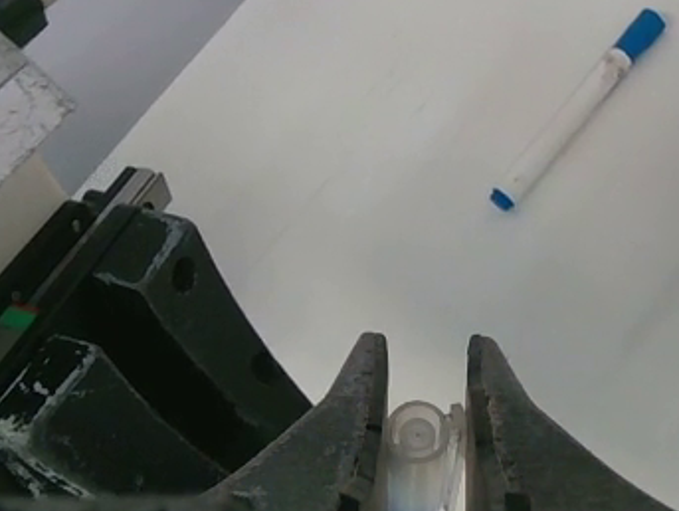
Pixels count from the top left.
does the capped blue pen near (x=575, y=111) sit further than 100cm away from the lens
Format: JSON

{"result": false}

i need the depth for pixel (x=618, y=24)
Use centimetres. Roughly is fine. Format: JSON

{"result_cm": 45}

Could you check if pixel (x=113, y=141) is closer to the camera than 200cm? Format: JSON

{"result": true}

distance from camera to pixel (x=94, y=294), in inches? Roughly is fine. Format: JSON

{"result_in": 6}

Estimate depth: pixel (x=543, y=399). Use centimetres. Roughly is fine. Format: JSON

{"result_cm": 37}

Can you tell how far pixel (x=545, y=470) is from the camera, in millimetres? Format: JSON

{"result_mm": 83}

